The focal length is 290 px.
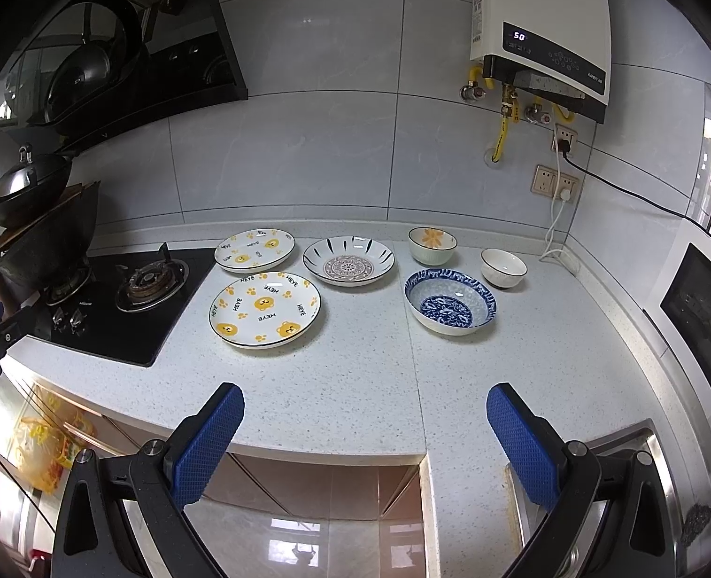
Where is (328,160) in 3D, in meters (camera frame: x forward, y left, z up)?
(0.645, 0.066, 0.307)

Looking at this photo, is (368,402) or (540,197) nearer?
(368,402)

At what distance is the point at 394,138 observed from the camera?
0.61 metres

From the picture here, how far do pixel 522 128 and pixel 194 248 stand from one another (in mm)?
921

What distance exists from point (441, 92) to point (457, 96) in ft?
0.13

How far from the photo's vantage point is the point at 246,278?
54.3 centimetres

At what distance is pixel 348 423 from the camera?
341 millimetres

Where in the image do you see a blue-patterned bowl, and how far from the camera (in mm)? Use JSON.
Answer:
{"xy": [451, 307], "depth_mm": 524}

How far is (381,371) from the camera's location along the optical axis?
0.41m

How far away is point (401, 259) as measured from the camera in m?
0.68

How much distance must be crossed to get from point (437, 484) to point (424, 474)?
2.9 centimetres

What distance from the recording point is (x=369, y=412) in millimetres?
355

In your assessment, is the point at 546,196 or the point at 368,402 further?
the point at 546,196

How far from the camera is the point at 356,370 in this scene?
16.26 inches

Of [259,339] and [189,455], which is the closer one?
[189,455]

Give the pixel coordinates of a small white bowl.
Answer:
[503, 268]

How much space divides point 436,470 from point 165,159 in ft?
2.97

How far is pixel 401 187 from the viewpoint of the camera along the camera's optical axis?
26.95 inches

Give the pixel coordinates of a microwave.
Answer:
(698, 316)

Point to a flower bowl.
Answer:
(432, 243)

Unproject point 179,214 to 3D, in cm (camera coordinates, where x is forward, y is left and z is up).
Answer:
(71.2, 51.3, 22.3)

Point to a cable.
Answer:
[559,209]

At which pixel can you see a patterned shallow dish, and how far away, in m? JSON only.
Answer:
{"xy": [348, 266], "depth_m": 0.641}
